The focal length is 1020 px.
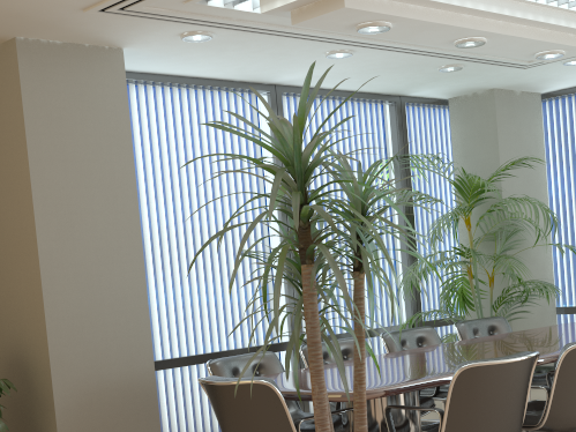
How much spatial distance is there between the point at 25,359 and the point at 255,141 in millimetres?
4323

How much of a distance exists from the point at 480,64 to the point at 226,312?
3.04m

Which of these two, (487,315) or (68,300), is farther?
(487,315)

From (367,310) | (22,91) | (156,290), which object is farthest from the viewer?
(367,310)

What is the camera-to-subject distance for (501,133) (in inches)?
402

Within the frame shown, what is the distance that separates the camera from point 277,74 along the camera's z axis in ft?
28.7

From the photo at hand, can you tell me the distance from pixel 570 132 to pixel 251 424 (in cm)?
652

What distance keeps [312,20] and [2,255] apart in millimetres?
2739

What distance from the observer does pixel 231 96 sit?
899 cm

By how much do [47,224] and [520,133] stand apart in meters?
5.36

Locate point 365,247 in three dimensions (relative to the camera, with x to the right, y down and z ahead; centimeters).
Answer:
(26, 11, 346)

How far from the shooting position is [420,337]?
813 centimetres

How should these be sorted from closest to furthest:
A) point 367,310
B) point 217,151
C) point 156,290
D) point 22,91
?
point 22,91
point 156,290
point 217,151
point 367,310

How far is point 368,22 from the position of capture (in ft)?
20.8

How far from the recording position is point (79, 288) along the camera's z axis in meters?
7.00

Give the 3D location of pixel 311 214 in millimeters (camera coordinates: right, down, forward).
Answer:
(75, -4, 3300)

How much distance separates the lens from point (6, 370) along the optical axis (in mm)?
7273

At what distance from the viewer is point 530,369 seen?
5345mm

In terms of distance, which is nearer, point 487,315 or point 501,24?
point 501,24

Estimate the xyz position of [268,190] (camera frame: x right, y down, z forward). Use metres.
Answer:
(-0.17, -0.22, 9.21)

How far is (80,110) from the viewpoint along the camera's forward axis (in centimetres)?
716

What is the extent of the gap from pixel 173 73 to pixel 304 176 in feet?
17.4
